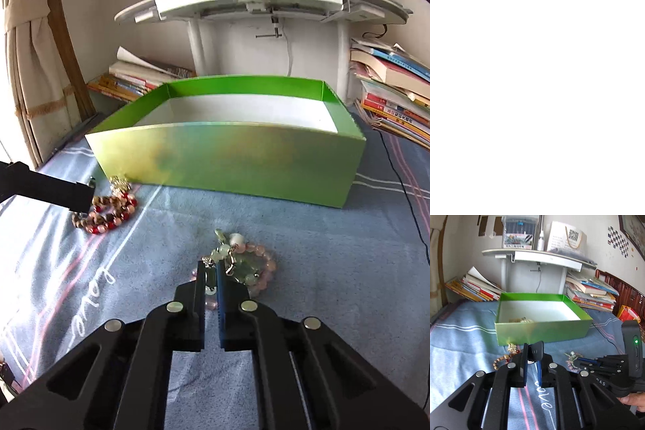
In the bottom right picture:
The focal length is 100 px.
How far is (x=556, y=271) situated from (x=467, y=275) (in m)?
0.506

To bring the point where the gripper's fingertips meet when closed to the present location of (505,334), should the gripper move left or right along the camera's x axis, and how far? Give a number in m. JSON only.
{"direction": "left", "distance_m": 0.066}

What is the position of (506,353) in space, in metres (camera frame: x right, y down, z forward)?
(-0.076, 0.076, 0.235)

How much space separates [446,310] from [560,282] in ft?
2.099

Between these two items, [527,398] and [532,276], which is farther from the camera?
[532,276]

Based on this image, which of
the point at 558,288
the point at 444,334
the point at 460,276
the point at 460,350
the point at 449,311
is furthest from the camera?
the point at 558,288

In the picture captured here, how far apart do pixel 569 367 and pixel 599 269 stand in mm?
790

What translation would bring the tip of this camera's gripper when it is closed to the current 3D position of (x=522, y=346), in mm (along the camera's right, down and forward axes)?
(-32, 32, 129)

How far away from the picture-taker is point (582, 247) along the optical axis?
417 mm

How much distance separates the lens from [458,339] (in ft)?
0.752

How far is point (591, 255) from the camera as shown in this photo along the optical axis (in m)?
0.558

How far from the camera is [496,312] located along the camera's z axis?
37.8 centimetres

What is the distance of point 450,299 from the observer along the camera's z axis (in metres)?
0.367

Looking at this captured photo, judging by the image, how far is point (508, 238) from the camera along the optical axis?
306 millimetres

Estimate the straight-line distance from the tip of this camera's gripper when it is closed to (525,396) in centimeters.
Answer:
11.0

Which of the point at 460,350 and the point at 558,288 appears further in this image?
the point at 558,288

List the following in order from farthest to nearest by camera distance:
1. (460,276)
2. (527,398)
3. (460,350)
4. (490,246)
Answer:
(460,276)
(490,246)
(460,350)
(527,398)

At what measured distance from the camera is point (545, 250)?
0.412 metres

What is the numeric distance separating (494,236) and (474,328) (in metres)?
0.512

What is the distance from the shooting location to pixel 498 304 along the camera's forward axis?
28.4cm

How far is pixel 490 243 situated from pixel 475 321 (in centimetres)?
45.3

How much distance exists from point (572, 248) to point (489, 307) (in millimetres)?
514

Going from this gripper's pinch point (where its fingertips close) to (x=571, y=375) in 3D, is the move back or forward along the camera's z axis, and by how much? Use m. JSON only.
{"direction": "back", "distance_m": 0.061}

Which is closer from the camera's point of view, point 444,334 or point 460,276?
point 444,334

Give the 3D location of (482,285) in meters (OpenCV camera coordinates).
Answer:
(-0.242, -0.167, 0.385)

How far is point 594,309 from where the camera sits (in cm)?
51.2

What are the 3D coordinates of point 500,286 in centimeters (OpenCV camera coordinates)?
(-20.9, -20.7, 53.4)
